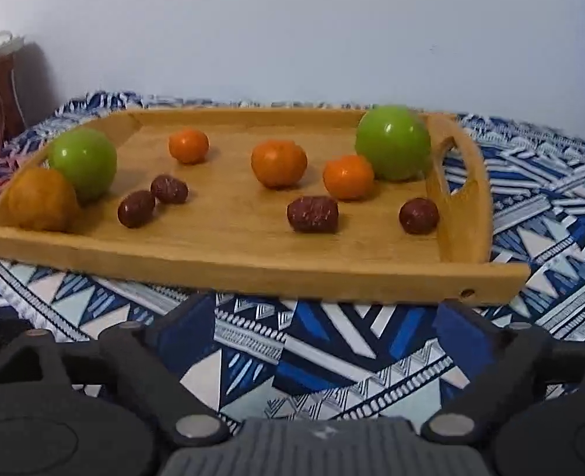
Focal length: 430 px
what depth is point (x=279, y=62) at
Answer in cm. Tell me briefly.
57.6 cm.

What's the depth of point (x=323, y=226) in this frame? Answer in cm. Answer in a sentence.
That's 26.2 cm.

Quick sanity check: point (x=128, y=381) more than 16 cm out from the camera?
Nope.

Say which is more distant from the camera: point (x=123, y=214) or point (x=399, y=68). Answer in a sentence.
Point (x=399, y=68) lies farther out.

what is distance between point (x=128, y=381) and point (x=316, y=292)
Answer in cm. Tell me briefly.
Approximately 15.8 cm.

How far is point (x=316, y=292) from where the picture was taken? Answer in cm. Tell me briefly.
Depth: 22.4 cm.

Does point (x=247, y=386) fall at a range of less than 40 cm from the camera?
Yep.

